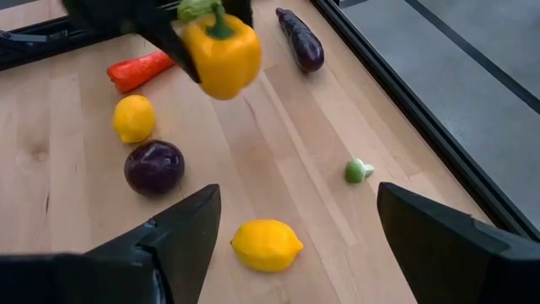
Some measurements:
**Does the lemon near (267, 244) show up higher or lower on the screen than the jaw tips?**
Lower.

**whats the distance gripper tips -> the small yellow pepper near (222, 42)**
Approximately 190mm.

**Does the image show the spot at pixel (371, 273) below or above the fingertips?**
Below.

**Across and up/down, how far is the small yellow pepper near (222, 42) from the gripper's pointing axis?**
Left: 54mm, up: 62mm.

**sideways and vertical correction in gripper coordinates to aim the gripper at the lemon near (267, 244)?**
Left: 13mm, down: 120mm.

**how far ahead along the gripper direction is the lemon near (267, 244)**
Approximately 120mm.

